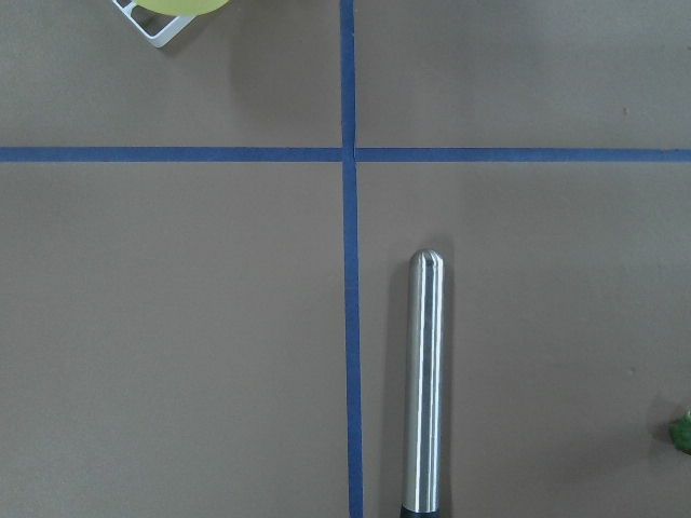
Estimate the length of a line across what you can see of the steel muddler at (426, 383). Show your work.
True size ≈ 2.4 cm
Opposite edges: (407, 383), (442, 384)
Size in pixels = √((442 - 407)² + (384 - 383)²) = 35 px
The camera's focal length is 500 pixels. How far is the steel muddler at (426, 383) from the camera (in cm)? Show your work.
Depth = focal length × true size / size in pixels = 500 × 2.4 / 35 = 34.3 cm
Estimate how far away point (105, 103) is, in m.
0.33
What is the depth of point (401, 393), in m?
0.35
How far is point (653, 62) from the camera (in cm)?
36.9
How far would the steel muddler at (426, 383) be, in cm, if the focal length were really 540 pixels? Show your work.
Depth = focal length × true size / size in pixels = 540 × 2.4 / 35 = 37.0 cm
